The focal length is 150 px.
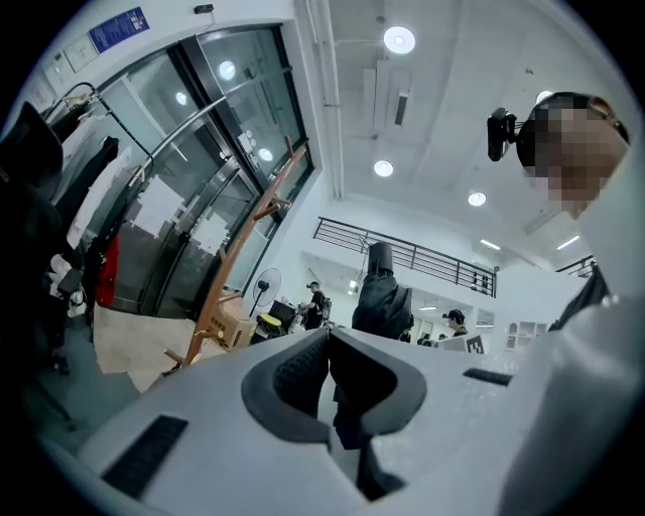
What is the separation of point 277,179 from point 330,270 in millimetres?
4622

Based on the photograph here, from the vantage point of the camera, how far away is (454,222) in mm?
4115

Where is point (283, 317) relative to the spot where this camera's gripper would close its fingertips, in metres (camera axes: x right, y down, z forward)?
(-0.830, 1.223, 2.802)

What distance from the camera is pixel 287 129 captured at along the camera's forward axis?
254.7 cm

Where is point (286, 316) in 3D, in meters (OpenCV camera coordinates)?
(-0.759, 1.254, 2.919)

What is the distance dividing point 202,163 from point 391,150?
13.599 feet

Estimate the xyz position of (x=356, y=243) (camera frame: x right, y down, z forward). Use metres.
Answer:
(0.910, -0.342, 4.230)

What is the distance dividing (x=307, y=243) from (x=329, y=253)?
2.267ft

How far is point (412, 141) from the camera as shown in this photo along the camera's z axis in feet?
9.460

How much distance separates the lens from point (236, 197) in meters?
2.026

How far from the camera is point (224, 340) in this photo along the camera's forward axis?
164.0cm

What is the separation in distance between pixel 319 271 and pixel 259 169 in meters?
3.971

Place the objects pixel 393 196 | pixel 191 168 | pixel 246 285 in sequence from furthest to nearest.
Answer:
pixel 393 196, pixel 246 285, pixel 191 168

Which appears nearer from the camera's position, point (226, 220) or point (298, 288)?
point (226, 220)

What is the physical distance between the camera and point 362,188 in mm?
4888

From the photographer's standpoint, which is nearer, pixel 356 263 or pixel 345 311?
pixel 356 263

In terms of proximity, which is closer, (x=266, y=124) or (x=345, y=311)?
(x=266, y=124)

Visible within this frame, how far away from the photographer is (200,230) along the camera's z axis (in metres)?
1.640

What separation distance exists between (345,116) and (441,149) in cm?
249.3

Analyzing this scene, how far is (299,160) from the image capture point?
3.352m

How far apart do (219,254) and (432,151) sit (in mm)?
5045

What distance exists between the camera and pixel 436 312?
14.861ft

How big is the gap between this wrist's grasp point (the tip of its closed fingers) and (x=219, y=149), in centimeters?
237.1

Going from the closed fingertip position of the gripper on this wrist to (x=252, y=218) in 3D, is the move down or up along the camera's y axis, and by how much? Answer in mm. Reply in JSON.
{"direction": "up", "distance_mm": 171}

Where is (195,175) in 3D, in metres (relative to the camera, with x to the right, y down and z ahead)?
(-1.514, -0.936, 1.343)

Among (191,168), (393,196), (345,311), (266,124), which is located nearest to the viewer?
(191,168)

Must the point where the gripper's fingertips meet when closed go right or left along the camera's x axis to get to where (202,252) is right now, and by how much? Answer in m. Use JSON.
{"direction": "left", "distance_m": 1.685}
